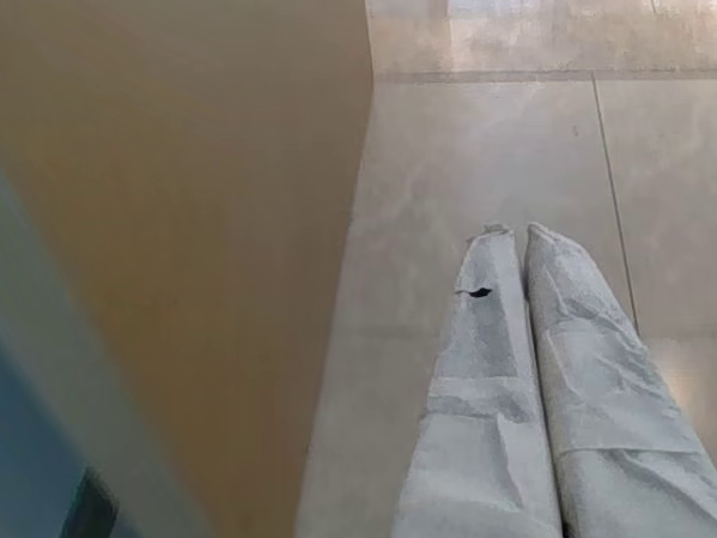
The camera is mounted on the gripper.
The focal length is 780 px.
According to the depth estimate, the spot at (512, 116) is 4 feet from the camera.
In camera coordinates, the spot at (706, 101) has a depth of 4 feet.
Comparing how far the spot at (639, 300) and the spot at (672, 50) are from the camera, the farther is the spot at (672, 50).
